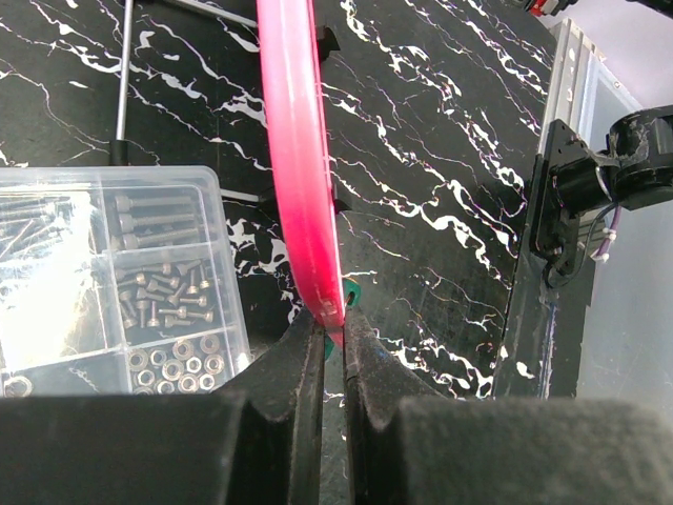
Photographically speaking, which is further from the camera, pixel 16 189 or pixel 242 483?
pixel 16 189

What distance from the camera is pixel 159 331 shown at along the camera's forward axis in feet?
0.825

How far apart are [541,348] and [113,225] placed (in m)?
0.421

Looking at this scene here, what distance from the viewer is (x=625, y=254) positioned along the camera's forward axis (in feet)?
1.977

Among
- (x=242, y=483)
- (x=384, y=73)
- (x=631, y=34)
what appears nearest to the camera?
(x=242, y=483)

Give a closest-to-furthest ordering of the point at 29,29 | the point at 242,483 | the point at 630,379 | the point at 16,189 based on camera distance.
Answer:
the point at 242,483, the point at 16,189, the point at 29,29, the point at 630,379

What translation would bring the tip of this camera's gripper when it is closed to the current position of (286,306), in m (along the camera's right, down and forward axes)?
(-0.036, 0.021, 0.187)

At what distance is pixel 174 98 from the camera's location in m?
0.327

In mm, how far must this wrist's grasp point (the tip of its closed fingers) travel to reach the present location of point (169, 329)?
142

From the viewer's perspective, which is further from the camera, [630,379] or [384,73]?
[630,379]

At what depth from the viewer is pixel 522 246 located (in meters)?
0.497

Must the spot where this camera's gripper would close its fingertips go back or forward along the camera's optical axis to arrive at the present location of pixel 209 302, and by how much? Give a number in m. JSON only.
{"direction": "forward", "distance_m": 0.120}

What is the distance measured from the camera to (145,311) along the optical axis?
0.250 metres

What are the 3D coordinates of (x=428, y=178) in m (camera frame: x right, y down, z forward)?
(0.089, -0.072, 0.441)

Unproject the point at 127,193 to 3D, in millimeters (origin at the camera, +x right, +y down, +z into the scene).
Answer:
(-117, -33, 255)

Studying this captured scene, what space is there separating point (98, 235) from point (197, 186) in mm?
61

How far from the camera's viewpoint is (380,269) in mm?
387

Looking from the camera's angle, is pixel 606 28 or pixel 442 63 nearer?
pixel 442 63

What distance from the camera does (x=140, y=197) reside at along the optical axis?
0.846 feet

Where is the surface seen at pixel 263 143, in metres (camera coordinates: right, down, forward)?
(-0.057, -0.085, 0.357)

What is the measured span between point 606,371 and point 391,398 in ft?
1.822

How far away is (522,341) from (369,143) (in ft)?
0.826

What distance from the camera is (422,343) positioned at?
393 millimetres

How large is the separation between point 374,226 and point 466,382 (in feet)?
0.538

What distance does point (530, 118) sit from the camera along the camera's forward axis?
55.6cm

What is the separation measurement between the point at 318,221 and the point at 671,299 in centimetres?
74.0

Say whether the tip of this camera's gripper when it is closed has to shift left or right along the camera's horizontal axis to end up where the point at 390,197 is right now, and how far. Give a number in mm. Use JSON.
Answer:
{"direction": "right", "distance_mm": 50}
